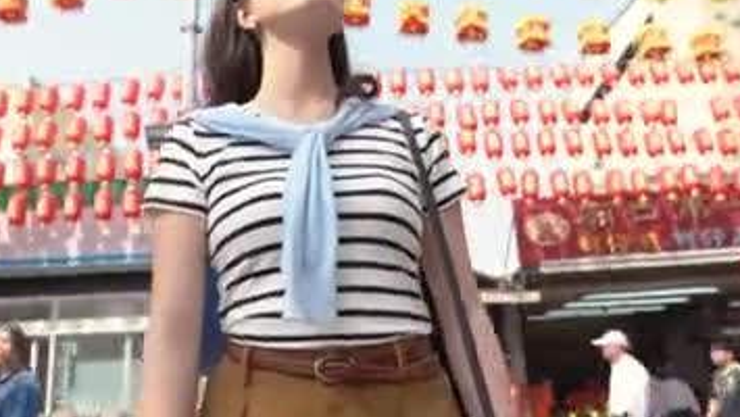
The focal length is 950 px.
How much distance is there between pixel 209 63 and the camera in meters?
1.93

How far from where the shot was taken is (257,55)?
1906mm

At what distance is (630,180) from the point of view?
1381 cm

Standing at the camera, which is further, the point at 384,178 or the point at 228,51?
the point at 228,51

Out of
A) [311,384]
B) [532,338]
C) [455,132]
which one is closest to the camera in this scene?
[311,384]

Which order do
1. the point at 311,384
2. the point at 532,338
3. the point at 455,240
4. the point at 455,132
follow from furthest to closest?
the point at 532,338, the point at 455,132, the point at 455,240, the point at 311,384

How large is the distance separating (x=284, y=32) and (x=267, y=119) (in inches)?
8.8

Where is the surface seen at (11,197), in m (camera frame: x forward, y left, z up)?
(13.29, 5.09, 0.16)

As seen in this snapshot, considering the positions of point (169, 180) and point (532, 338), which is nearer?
point (169, 180)

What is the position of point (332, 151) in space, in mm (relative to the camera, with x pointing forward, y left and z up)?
(1625, 65, 99)

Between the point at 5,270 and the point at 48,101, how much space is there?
2542 millimetres

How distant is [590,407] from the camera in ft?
60.5

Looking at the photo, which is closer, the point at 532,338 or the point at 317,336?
the point at 317,336

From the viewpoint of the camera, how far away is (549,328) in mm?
19411

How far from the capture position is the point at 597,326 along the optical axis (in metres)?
19.2

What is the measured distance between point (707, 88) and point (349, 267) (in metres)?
20.1

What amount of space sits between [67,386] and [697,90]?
46.7 feet

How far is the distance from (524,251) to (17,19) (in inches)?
327

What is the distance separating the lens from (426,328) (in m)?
1.59

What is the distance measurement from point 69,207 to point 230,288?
1219 cm

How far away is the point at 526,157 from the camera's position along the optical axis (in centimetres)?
1321

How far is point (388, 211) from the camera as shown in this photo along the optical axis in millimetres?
1586

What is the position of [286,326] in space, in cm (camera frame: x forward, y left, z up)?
(149, 13, -18)
